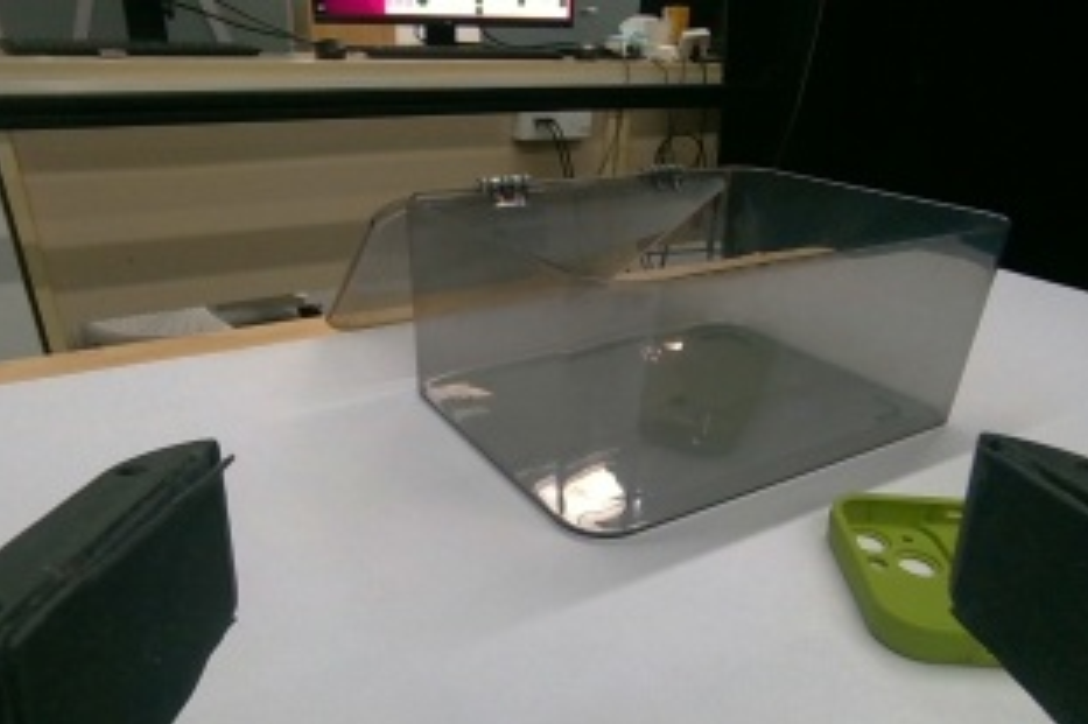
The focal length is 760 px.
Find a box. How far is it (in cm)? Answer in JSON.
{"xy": [694, 330], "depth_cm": 25.1}
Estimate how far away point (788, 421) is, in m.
0.298
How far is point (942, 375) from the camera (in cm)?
34.3
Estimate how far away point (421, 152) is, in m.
1.484
